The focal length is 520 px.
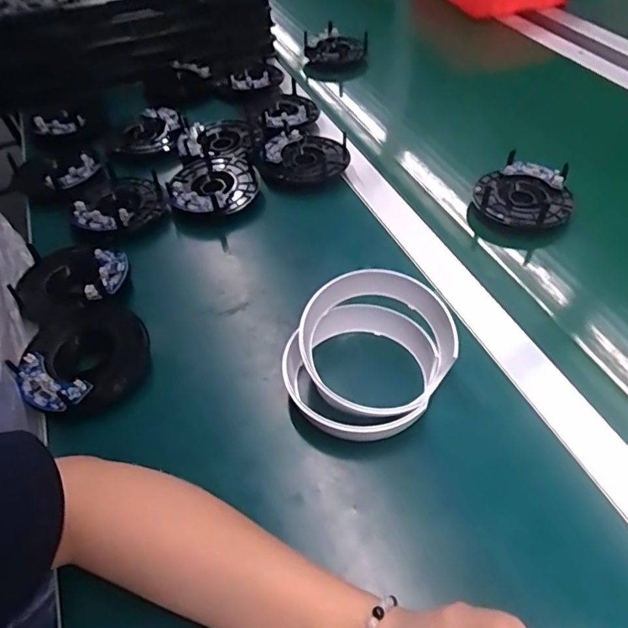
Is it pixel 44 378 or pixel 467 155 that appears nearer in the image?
pixel 44 378

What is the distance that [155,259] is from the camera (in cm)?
51.6

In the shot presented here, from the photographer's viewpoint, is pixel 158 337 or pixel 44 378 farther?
pixel 158 337

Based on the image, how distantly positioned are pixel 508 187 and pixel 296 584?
455 millimetres

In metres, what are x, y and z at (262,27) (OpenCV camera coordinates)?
(-0.078, -0.433, 0.788)

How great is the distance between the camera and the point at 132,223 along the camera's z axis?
1.766 ft

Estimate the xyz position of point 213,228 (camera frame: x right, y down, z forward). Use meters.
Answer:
(-0.107, -0.091, 0.554)

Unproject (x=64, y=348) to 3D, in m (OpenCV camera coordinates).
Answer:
(-0.204, 0.029, 0.426)

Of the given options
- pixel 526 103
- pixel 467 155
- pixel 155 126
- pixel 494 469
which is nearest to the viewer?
pixel 494 469

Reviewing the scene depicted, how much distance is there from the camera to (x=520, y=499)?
33.8cm

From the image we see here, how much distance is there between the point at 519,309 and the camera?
476 millimetres

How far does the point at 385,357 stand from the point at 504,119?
83.8cm

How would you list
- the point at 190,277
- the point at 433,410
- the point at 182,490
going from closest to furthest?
the point at 182,490
the point at 433,410
the point at 190,277

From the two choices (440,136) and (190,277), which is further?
(440,136)

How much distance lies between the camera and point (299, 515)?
1.146 ft

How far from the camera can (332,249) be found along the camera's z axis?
0.517 metres

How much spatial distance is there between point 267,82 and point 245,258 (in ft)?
1.108

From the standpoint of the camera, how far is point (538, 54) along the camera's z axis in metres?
0.972

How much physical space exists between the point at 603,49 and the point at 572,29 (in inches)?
2.44

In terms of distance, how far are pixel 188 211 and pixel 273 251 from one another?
0.323ft

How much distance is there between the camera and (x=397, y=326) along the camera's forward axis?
1.443ft

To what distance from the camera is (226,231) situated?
0.556m

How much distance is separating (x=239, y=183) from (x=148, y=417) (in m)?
0.289
